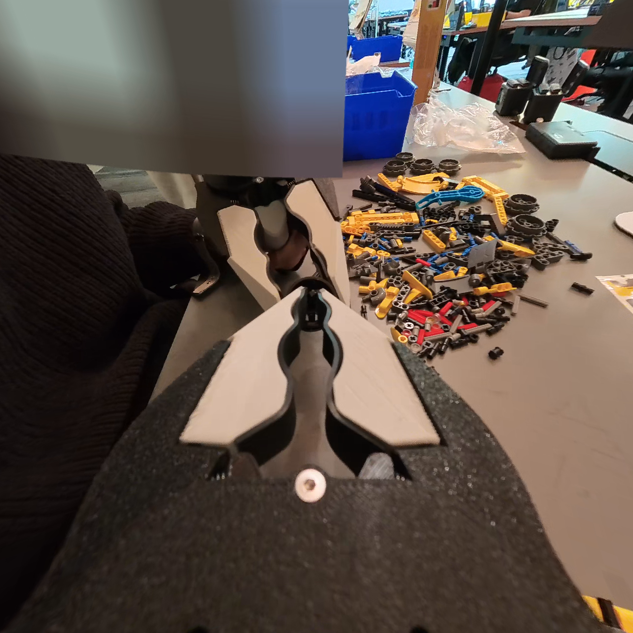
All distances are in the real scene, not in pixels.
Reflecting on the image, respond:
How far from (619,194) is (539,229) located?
178 millimetres

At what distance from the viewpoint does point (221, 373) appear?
0.270 ft

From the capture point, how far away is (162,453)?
0.061 meters

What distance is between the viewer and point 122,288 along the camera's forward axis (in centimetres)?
23.0

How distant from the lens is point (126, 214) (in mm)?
316

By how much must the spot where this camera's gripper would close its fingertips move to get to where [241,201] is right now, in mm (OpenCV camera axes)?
(-54, -68, 37)

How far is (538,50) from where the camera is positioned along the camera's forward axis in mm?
2282

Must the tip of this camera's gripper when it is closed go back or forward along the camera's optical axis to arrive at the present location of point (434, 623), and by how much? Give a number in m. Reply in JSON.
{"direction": "back", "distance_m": 0.115}

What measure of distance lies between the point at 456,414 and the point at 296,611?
2.12 inches

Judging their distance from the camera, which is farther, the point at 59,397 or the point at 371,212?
the point at 371,212

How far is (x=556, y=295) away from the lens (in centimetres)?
24.5

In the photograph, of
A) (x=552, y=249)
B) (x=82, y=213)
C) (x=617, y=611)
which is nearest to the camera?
(x=617, y=611)

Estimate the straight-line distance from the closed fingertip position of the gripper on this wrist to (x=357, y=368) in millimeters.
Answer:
76

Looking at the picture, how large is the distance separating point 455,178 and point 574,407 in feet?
1.245

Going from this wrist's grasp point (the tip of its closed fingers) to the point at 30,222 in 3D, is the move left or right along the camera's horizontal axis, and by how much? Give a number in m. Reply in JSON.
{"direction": "left", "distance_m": 0.185}

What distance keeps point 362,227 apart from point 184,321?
0.235 metres

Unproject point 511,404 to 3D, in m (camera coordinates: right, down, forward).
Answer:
(0.135, 0.061, 0.183)

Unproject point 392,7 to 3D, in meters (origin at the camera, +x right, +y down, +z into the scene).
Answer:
(1.245, -5.088, 4.372)

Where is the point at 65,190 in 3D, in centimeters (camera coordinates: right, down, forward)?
(-18.2, -9.2, 19.2)

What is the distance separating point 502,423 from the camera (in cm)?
17.6

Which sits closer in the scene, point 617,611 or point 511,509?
point 511,509

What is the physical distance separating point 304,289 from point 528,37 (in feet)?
10.926

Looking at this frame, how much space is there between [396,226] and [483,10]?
4959 millimetres

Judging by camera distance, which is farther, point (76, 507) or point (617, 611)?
point (76, 507)

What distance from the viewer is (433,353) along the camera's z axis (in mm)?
211

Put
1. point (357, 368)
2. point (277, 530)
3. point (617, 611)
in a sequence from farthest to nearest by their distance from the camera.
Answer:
point (617, 611)
point (357, 368)
point (277, 530)

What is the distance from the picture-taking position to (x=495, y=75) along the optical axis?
2.774 metres
